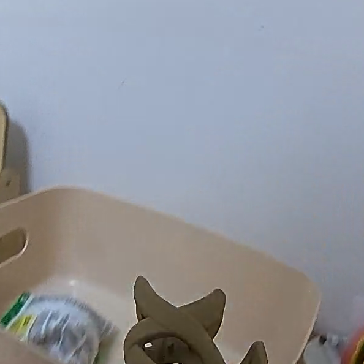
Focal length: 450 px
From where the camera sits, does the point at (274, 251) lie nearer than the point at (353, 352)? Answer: no
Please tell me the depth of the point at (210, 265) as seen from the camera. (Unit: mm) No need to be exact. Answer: roughly 397 millimeters
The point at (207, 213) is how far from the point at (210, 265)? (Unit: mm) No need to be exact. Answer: roughly 74 millimeters
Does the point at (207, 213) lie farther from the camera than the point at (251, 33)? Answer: yes
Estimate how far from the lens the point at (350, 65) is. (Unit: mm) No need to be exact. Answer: roughly 370 millimeters
